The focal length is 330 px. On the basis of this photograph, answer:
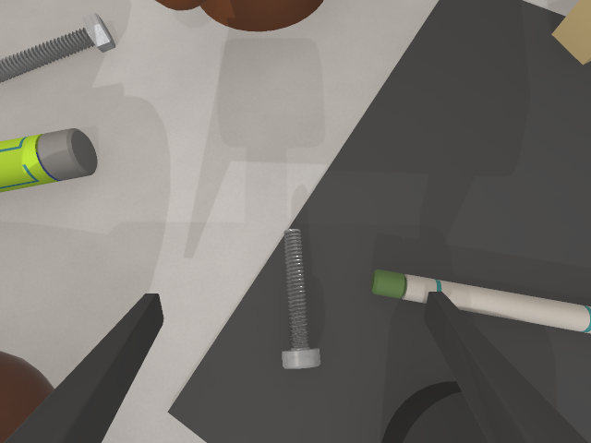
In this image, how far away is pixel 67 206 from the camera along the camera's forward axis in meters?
0.13

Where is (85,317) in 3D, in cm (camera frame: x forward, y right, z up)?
(11.4, -7.2, -3.3)

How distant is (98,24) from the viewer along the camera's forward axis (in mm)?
141

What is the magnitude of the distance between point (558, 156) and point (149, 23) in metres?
0.18

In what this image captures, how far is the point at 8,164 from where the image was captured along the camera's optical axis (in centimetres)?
11.5

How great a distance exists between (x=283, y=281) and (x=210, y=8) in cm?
12.8

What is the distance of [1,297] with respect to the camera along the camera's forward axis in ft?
0.38

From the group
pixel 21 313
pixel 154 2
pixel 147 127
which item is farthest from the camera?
pixel 154 2

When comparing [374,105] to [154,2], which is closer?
[374,105]

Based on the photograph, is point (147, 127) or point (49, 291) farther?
point (147, 127)

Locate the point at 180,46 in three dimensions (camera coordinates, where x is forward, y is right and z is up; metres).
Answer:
(0.152, -0.052, 0.080)

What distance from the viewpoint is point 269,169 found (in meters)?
0.13

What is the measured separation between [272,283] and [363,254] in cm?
3.3

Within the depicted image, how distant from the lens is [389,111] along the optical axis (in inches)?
5.34

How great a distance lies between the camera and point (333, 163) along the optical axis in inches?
5.06

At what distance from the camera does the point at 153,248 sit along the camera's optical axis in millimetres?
121

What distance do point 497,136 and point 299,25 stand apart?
99 millimetres

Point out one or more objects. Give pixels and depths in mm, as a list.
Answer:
- bolt (296, 300): 104 mm
- pen (485, 300): 103 mm
